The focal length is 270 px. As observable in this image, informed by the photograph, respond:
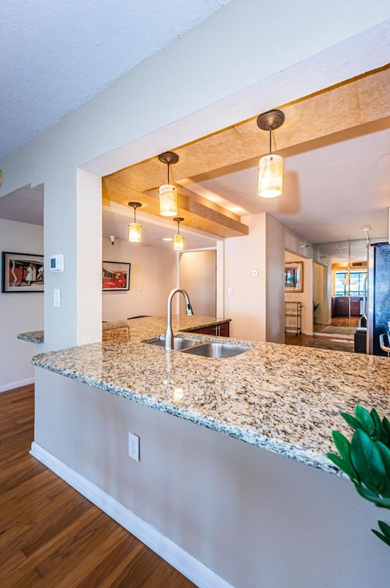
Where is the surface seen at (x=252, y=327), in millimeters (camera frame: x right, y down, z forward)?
(857, 496, 4022)

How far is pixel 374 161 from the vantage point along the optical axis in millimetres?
2377

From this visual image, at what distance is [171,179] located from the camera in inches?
82.6

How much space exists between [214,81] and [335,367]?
130 centimetres

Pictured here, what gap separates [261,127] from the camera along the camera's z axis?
142 cm

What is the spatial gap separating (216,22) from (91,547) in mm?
2372

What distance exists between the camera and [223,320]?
132 inches

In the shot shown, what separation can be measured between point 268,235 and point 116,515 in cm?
359

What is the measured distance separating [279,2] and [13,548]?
100 inches

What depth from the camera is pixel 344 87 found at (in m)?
1.15

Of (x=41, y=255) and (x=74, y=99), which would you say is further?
(x=41, y=255)

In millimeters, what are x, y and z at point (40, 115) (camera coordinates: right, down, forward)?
(-933, -1075, 1714)

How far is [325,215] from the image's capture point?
405cm

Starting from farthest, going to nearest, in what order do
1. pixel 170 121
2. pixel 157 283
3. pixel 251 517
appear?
1. pixel 157 283
2. pixel 170 121
3. pixel 251 517

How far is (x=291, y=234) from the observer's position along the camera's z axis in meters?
5.01

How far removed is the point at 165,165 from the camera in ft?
6.17

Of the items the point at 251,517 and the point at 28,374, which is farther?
the point at 28,374

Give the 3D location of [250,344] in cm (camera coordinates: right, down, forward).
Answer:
(37, 34, 182)

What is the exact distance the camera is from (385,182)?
2835 mm

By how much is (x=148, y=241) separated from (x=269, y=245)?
81.2 inches

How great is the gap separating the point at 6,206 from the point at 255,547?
3.23 m

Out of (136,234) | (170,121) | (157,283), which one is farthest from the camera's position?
(157,283)

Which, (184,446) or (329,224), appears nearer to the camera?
(184,446)
